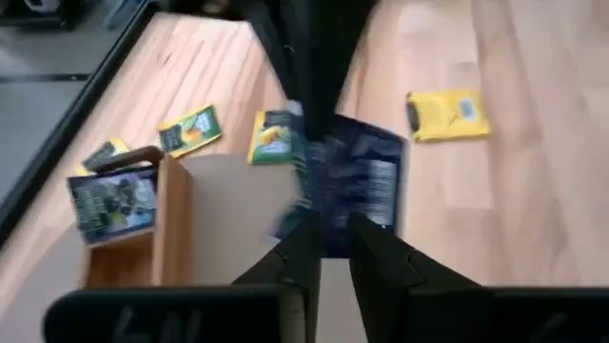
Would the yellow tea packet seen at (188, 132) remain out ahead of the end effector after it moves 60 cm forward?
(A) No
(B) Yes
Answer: A
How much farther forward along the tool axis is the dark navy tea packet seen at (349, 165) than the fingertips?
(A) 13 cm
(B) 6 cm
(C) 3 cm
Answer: C
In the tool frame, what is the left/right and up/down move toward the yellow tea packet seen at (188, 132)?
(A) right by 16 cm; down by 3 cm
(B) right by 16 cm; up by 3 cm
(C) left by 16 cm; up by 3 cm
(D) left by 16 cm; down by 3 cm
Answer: D
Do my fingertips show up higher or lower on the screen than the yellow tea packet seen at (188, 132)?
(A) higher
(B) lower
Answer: B
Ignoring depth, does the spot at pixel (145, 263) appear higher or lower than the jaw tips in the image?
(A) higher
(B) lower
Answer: B
